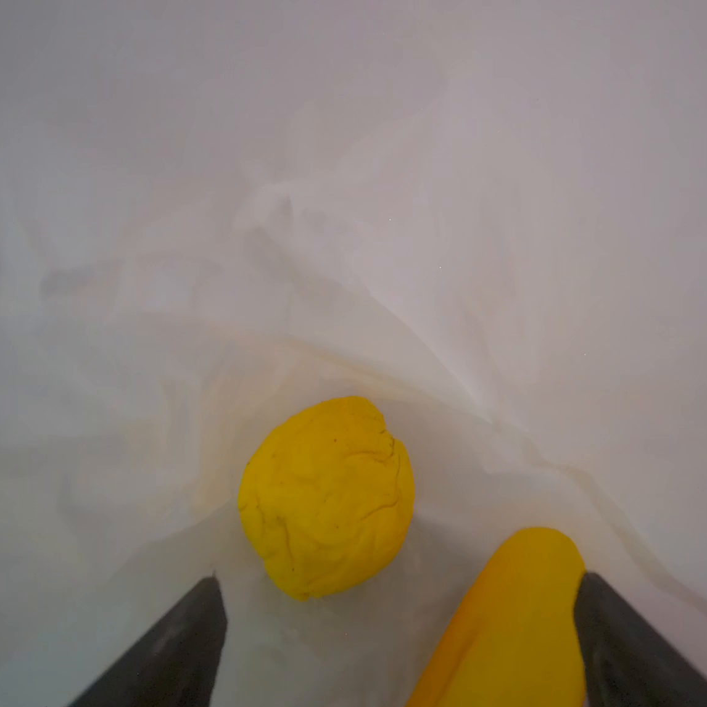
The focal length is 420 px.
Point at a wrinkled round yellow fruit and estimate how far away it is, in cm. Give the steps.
Position in the image: (325, 502)
Opposite edges: (251, 541), (407, 454)
Size in the image = sqrt((407 - 251)^2 + (541 - 454)^2) = 179 px
Physical size: about 6.7 cm
Depth = focal length * physical size / size in the image = 420 * 6.7 / 179 = 15.7 cm
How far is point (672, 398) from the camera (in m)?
0.28
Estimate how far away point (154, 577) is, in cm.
18.0
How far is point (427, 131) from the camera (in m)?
0.34
